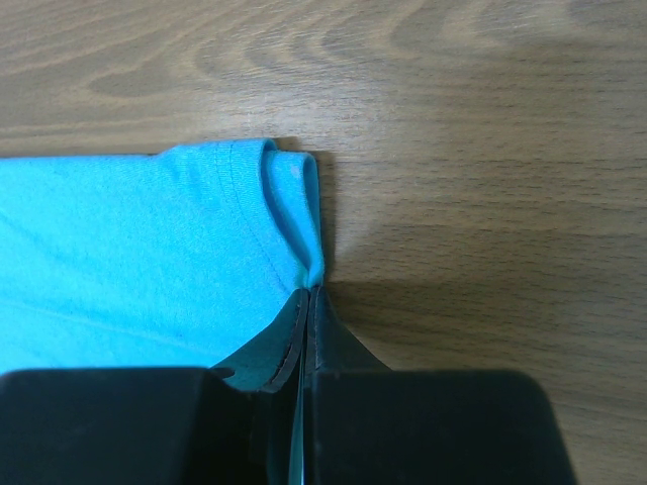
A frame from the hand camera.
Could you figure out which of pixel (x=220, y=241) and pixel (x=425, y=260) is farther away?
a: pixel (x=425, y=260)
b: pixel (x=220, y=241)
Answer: b: pixel (x=220, y=241)
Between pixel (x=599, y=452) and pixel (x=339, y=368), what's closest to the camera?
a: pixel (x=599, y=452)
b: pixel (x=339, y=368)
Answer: b: pixel (x=339, y=368)
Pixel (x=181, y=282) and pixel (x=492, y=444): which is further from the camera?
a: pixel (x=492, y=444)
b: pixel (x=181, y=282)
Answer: b: pixel (x=181, y=282)
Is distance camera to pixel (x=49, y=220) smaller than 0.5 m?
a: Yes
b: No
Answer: a: Yes
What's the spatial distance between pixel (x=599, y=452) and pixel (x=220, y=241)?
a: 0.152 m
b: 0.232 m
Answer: a: 0.152 m
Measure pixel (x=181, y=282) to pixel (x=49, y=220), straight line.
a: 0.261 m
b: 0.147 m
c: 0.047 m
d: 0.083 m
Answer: d: 0.083 m
